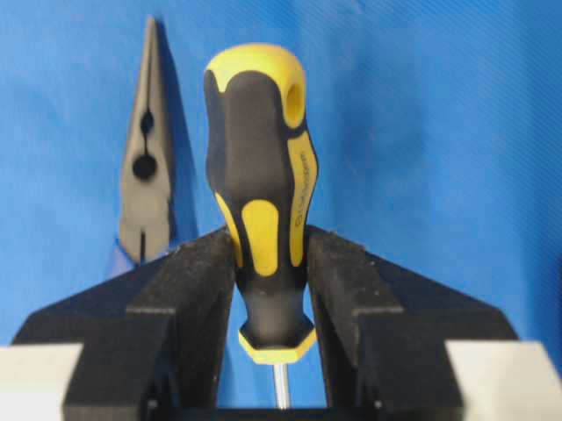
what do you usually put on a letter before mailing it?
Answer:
a stamp
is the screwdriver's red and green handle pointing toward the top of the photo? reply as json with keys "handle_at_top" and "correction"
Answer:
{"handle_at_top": true, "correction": "the handle is black and yellow, not red and green"}
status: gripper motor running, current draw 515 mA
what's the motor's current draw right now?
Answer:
515 mA
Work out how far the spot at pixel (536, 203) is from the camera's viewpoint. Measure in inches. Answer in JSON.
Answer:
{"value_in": 7.3}
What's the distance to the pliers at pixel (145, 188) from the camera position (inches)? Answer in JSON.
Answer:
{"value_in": 7.3}
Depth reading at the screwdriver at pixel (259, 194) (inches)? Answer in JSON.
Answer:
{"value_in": 4.9}
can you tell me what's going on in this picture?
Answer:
a black and yellow screwdriver is between the dark fingers of a gripper, with a pair of pliers lying beside it on a blue surface.
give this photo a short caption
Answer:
hand tools on a blue surface
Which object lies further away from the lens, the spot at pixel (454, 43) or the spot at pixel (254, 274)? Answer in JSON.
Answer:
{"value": "spot at pixel (454, 43)"}
